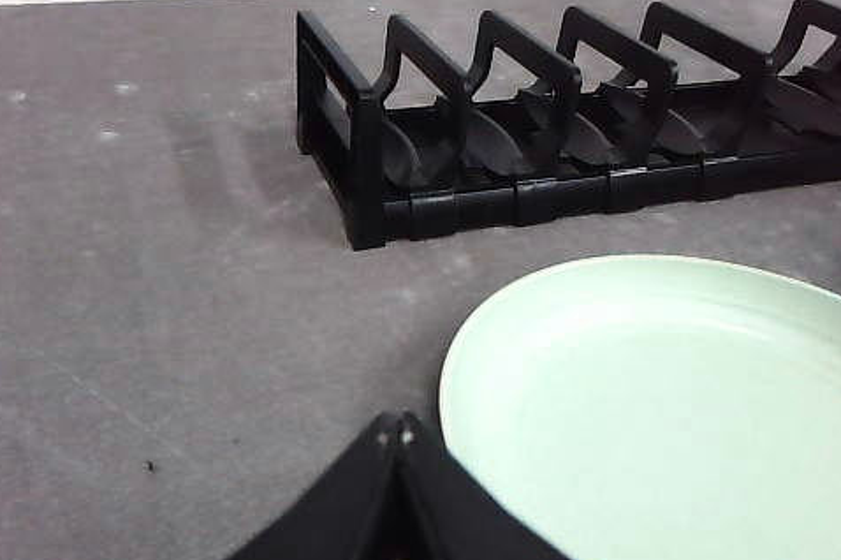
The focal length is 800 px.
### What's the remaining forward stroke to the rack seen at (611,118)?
roughly 37.3 centimeters

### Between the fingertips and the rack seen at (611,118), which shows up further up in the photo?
the rack seen at (611,118)

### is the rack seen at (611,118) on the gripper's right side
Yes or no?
yes

